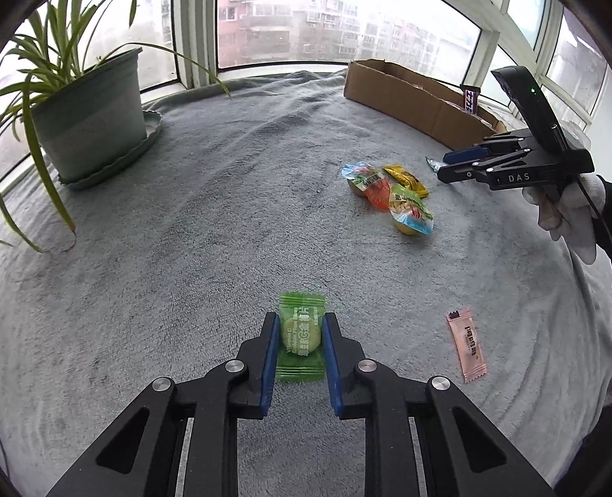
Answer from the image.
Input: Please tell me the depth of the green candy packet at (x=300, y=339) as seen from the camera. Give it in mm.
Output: Around 111 mm
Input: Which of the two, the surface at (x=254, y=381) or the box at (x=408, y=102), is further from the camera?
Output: The box at (x=408, y=102)
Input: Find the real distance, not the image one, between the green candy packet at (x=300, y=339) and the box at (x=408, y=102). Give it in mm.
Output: Around 325 mm
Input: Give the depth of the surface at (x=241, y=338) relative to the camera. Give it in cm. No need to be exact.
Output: Around 12 cm
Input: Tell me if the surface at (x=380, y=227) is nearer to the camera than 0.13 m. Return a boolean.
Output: False
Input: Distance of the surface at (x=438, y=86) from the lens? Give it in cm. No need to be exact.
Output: Around 34 cm
